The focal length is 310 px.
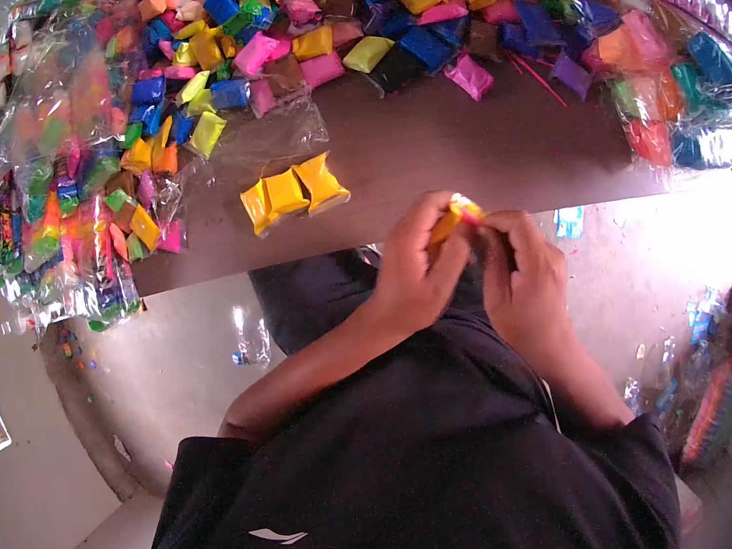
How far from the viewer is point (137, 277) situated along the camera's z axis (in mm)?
457

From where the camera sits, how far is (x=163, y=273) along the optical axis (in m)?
0.45

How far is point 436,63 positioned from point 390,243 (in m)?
0.24

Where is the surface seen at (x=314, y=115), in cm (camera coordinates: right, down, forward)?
(-5.8, -18.5, 31.8)

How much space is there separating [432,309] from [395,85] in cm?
26.7

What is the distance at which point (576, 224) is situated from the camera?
885 mm

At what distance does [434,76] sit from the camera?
0.31m

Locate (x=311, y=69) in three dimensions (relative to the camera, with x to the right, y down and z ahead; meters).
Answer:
(-0.066, -0.256, 0.316)

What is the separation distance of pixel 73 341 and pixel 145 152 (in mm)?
2554

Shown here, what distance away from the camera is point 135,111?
32.2 centimetres

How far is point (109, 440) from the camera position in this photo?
164.1 cm

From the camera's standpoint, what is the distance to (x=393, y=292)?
266mm

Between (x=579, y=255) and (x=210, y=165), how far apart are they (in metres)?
1.11

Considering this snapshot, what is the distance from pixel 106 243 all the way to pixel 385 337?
508 millimetres

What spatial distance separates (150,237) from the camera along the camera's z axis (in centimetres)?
41.1

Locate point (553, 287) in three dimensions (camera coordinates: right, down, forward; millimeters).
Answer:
(148, 10, 209)

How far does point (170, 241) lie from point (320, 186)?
270mm

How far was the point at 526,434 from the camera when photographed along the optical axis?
0.817 ft
